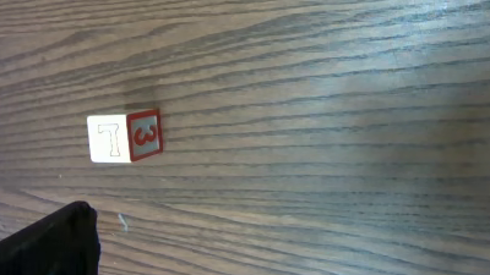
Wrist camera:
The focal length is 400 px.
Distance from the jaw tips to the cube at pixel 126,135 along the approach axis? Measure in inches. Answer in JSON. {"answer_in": 5}
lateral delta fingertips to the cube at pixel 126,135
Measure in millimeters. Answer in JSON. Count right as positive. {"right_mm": -107}
